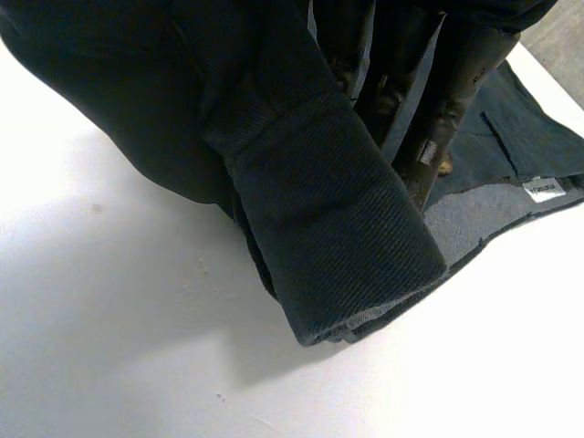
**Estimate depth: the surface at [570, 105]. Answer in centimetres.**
It's about 55.7 cm away.

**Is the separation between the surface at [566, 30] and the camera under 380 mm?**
nope

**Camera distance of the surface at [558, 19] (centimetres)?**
Depth: 57.5 cm.

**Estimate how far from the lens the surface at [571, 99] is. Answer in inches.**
The depth is 22.6 in.

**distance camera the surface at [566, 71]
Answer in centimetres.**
Roughly 57.9 cm.

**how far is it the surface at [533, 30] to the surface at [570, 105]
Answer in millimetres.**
approx 150 mm

